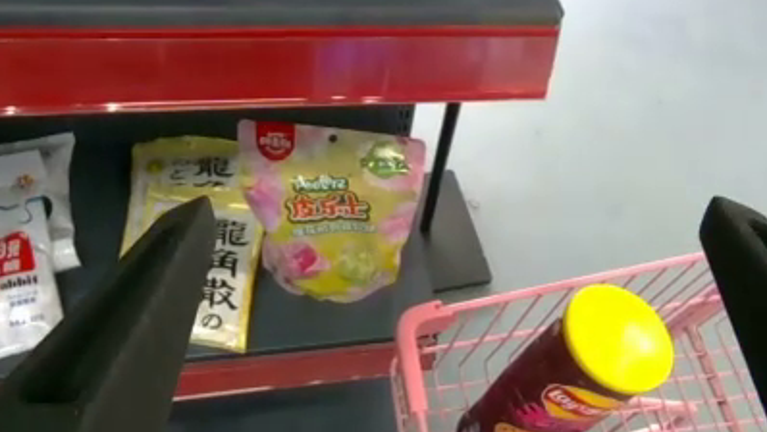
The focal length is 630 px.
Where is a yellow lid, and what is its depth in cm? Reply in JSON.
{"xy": [615, 334], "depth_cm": 37.0}
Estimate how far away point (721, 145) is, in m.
1.700
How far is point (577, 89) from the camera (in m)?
1.731
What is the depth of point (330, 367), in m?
0.668
